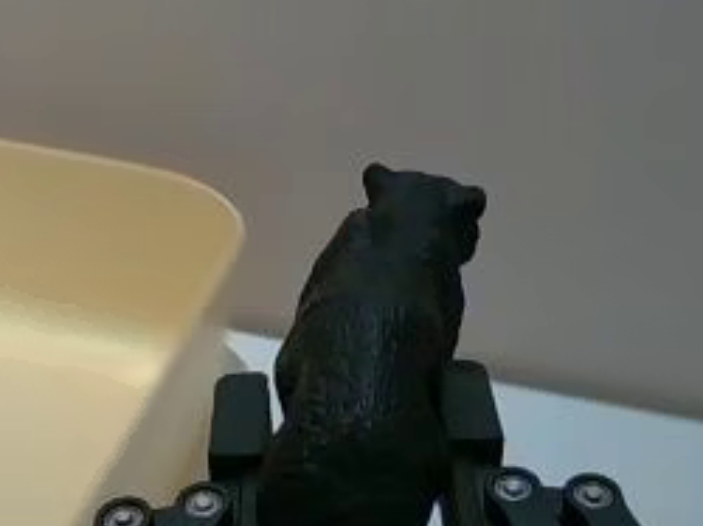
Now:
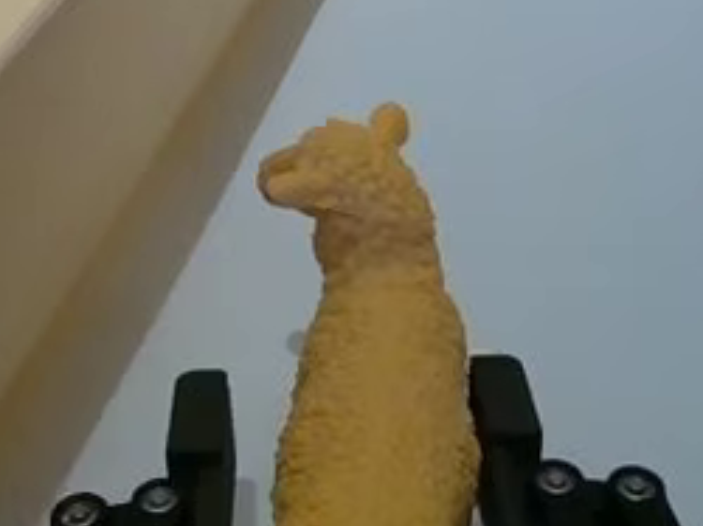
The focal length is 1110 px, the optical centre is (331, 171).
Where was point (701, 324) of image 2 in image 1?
out of view
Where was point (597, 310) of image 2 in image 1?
out of view
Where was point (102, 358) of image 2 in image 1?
out of view
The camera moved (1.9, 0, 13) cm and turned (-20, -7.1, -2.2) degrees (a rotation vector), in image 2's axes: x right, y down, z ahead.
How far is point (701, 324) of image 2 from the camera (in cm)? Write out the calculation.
Match in image 1: out of view, so can't triangulate
Depth ~ 23.0 cm
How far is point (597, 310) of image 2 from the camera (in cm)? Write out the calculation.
Match in image 1: out of view, so can't triangulate
Depth ~ 23.1 cm
